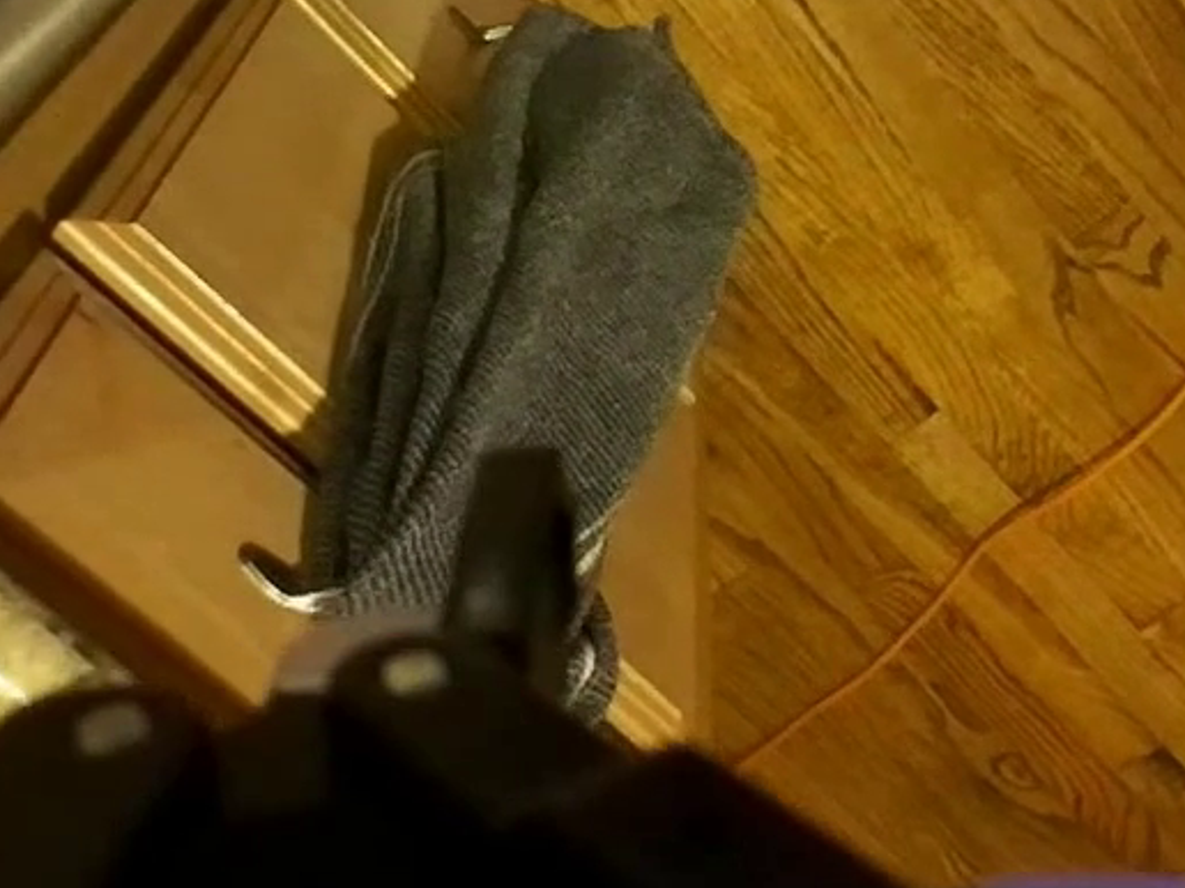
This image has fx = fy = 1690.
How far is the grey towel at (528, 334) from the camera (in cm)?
67.6
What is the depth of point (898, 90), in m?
1.268
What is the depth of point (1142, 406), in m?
1.405
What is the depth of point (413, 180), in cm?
72.1
